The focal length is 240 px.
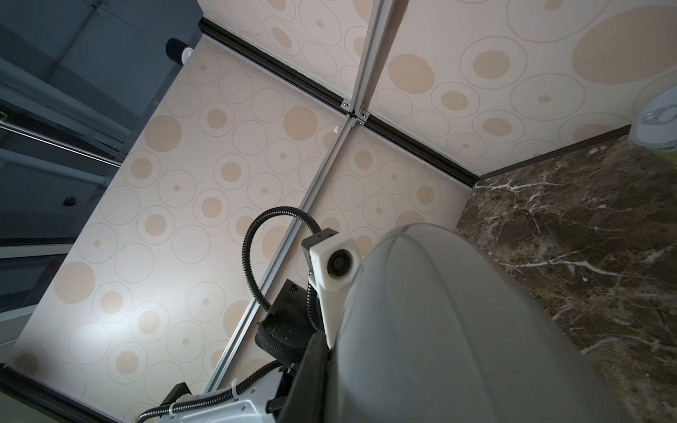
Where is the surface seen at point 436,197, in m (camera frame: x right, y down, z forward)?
(0.313, -0.035, 0.753)

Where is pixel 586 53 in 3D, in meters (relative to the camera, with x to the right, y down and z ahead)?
(0.350, -0.206, 0.332)

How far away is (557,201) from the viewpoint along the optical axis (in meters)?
0.410

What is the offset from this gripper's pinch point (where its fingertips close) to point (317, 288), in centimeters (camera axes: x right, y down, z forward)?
(-1.4, 0.6, 8.5)

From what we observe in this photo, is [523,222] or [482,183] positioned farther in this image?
[482,183]

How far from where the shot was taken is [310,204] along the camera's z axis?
703 millimetres

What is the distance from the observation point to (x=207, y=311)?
0.660 meters

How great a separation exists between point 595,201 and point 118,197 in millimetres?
1050

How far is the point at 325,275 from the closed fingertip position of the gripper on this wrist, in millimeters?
75

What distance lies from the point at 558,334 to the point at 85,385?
99.7cm

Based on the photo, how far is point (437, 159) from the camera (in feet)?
2.405

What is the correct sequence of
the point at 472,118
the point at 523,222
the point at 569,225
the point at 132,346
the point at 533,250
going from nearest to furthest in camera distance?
the point at 569,225
the point at 533,250
the point at 523,222
the point at 472,118
the point at 132,346

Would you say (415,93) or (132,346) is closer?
(415,93)

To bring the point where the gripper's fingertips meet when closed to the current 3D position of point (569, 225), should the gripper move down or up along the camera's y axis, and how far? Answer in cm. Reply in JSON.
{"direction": "up", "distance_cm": 2.6}

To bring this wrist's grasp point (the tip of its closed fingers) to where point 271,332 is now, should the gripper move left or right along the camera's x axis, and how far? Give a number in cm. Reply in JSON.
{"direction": "left", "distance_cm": 6.4}

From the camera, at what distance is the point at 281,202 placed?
2.304 ft

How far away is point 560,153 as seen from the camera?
462 mm

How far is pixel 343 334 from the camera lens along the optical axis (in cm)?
7.5

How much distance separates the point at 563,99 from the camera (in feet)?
1.326

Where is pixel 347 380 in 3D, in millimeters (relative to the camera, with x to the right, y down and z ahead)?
(2, 42, 61)

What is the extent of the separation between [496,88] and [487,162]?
250 millimetres

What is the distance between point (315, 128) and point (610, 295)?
68.4 centimetres

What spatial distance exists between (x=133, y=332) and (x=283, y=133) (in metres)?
0.661

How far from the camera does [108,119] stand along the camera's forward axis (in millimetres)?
1974

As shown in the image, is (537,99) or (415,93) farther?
(415,93)

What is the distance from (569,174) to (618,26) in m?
0.206

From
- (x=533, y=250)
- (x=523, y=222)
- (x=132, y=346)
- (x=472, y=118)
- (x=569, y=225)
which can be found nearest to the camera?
(x=569, y=225)
